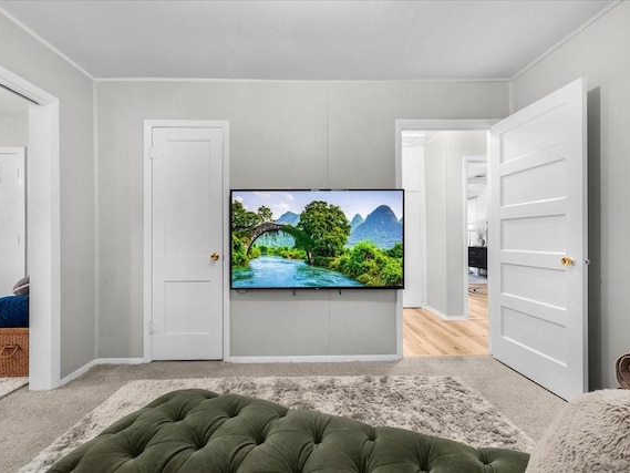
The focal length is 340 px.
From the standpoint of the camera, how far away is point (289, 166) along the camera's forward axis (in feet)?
10.5

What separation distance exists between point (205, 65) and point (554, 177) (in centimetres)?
293

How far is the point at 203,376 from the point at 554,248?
115 inches

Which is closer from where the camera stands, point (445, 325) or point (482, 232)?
point (445, 325)

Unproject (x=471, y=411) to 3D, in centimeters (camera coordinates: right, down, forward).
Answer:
(101, 113, 222)

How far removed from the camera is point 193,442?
1.02 metres

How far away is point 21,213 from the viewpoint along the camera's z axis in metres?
3.92

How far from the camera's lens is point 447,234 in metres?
4.94

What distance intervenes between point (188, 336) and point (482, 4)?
3442mm

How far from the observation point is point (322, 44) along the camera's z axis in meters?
2.63

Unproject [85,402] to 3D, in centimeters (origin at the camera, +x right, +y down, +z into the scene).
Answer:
(-163, 118, 235)

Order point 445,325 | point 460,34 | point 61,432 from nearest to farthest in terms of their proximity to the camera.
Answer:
point 61,432
point 460,34
point 445,325

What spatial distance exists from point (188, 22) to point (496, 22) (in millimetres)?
2158

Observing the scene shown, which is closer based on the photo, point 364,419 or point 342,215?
point 364,419

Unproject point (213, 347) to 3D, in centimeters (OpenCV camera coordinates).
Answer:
(-96, 103, 313)

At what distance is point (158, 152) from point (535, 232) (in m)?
3.30

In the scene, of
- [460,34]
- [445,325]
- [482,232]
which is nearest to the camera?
[460,34]

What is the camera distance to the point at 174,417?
116 centimetres

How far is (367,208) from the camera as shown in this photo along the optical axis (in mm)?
3121

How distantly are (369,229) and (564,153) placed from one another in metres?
1.52

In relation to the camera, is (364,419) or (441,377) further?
(441,377)

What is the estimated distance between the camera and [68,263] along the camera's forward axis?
275 centimetres

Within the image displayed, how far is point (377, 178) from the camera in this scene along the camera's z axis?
10.6 feet
